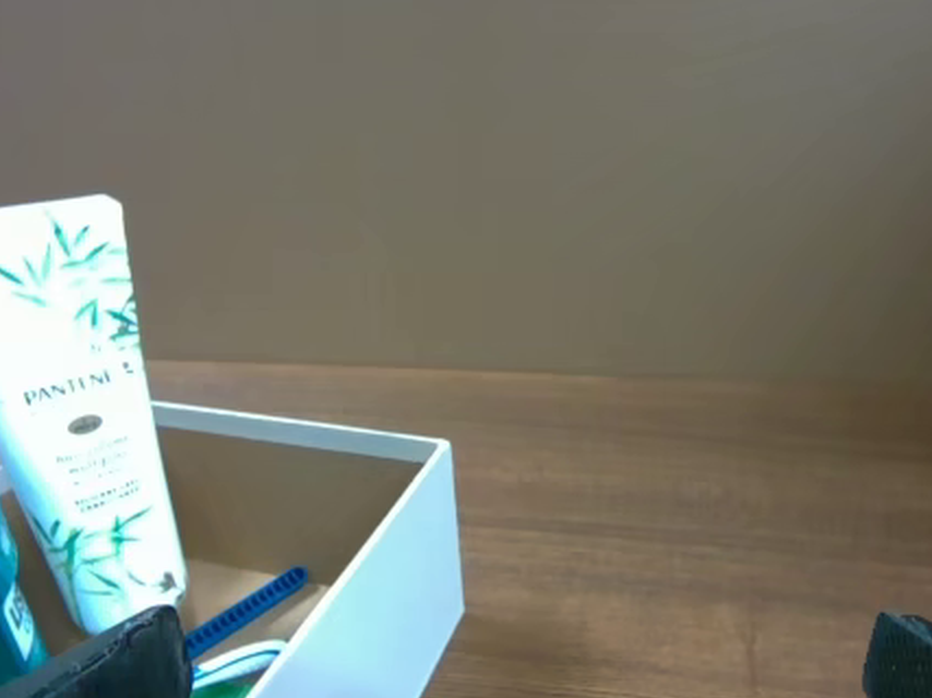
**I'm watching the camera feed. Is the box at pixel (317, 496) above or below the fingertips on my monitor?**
above

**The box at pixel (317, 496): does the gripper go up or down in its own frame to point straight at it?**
down

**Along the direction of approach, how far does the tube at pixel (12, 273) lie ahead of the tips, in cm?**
17.9 cm

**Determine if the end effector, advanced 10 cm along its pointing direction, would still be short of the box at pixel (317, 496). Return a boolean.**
true

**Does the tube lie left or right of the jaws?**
left

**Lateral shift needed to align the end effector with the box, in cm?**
11.6 cm left

